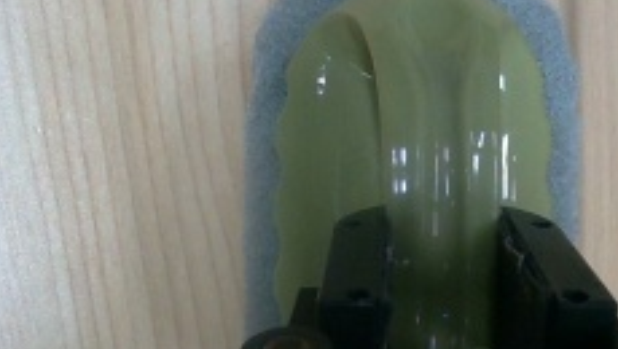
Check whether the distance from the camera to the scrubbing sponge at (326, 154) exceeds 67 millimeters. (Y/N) Y.
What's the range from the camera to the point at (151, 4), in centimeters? Roughly 17.4 centimeters from the viewpoint.
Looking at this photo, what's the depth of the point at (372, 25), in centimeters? Looks like 10.1 centimeters.
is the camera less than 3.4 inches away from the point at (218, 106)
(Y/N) N.
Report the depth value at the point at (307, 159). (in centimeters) About 11.1 centimeters.
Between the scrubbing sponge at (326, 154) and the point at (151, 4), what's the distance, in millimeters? It comes to 92 millimeters.
